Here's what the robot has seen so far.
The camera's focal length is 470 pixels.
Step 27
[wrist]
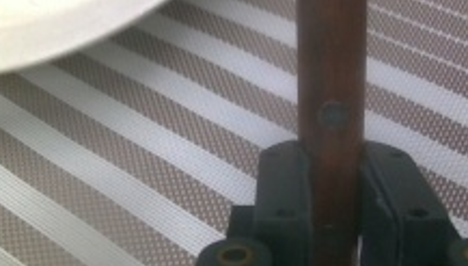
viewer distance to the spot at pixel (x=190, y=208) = 165 millimeters
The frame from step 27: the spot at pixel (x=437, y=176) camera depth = 153 millimeters
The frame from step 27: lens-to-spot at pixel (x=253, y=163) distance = 169 millimeters
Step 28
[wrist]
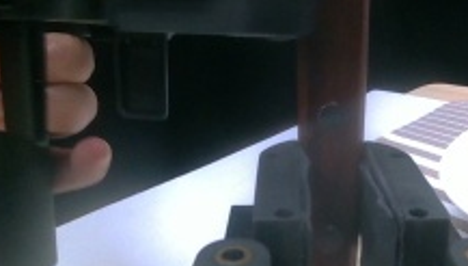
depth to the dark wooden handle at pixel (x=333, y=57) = 81 millimeters
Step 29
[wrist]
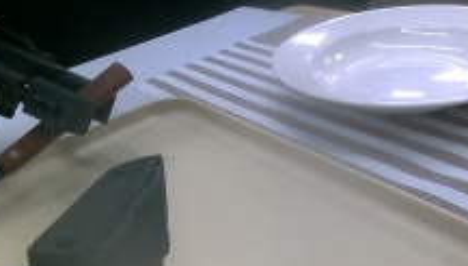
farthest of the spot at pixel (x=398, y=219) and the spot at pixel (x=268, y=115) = The spot at pixel (x=268, y=115)
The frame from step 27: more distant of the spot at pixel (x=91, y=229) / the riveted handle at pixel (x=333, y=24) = The spot at pixel (x=91, y=229)
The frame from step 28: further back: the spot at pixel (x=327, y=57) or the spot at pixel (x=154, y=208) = The spot at pixel (x=154, y=208)
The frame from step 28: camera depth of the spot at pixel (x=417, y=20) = 1208 millimeters
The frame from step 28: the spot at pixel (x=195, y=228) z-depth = 405 millimeters
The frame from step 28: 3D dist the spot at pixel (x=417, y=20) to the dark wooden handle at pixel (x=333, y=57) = 1253 millimeters
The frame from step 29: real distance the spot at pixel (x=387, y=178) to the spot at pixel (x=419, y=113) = 84 millimeters
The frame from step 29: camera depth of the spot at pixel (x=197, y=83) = 456 millimeters
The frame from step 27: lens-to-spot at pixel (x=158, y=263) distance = 158 millimeters
